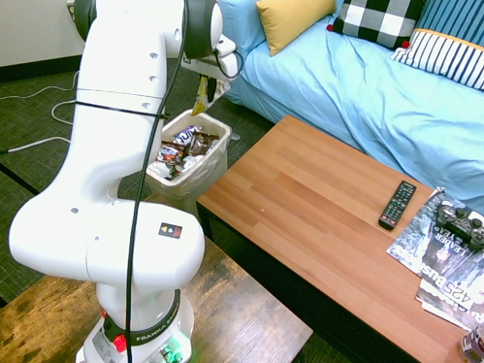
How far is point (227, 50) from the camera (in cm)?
104.5
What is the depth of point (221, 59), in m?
1.043
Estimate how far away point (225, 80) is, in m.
1.076
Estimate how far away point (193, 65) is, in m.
1.133
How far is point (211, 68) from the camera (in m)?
1.090
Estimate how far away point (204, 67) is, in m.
1.108
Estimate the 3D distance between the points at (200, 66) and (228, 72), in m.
0.107
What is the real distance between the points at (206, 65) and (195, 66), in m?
0.047
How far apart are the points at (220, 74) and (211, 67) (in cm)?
3.5
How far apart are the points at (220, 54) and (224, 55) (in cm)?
1.5
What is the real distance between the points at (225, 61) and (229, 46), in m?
0.048
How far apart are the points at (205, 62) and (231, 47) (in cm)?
9.6
